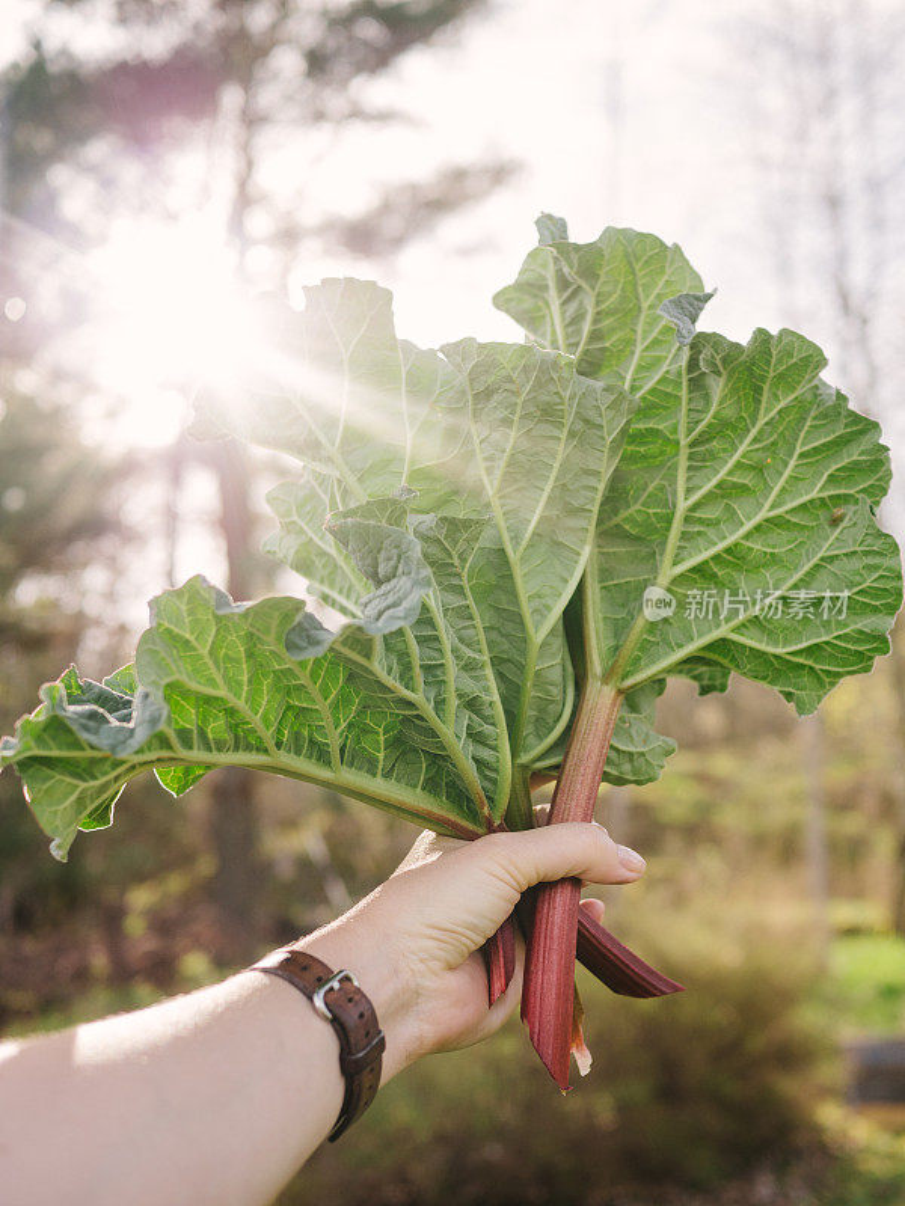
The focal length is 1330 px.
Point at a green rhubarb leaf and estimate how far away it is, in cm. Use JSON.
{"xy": [450, 466], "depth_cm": 49.7}
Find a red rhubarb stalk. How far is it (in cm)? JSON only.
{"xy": [564, 893], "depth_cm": 50.2}
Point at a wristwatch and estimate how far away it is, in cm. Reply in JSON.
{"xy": [343, 1019], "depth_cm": 46.2}
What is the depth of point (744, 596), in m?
0.510
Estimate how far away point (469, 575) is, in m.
0.488
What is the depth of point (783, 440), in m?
0.499
